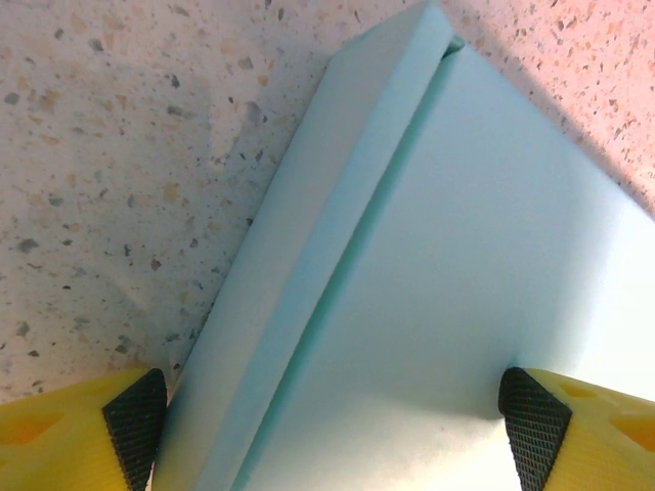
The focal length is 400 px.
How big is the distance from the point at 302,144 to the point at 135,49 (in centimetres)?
3.7

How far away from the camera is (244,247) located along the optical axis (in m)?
0.094

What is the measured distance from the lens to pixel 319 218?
0.218ft

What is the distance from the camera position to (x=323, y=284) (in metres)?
0.069

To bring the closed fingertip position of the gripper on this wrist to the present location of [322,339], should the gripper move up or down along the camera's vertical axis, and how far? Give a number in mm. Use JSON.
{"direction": "up", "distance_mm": 17}

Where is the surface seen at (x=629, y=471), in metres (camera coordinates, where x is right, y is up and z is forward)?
(0.042, -0.032, 0.056)

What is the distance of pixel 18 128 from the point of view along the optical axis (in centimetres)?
7.4

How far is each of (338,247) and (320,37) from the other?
0.053 metres

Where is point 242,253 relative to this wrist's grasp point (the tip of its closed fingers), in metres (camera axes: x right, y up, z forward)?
(-0.021, 0.032, 0.001)

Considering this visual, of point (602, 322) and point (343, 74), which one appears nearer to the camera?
point (343, 74)

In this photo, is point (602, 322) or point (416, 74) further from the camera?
point (602, 322)

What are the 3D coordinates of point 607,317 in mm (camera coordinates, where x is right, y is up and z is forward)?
(75, -20, 106)

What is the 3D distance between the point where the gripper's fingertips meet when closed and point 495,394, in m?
0.039

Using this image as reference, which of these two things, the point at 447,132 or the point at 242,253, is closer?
the point at 447,132

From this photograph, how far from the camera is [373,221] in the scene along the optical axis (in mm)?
71

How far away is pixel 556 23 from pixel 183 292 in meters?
0.130

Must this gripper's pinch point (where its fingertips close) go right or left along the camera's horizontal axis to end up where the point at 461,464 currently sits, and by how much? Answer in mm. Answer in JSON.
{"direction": "right", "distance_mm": 31}

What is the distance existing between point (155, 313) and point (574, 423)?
0.088 m

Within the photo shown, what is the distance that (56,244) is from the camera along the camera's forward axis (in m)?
0.081

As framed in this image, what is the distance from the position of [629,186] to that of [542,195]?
97 mm

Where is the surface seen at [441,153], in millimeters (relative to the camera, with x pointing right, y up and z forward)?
(21, 17, 74)

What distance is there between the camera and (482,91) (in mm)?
75

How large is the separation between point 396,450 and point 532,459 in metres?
0.027

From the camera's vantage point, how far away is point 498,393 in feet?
0.312

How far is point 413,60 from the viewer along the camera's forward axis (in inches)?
2.62
